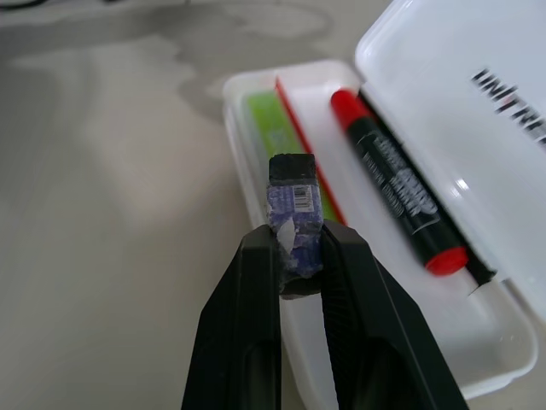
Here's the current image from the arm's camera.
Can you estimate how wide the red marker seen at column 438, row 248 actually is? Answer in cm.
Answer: 1.9 cm
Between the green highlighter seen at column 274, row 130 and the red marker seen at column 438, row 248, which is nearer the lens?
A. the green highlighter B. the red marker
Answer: B
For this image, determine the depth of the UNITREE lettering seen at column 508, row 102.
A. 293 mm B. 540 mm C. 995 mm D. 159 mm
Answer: D
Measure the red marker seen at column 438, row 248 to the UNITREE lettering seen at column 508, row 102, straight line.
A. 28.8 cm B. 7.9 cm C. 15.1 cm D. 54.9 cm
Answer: B
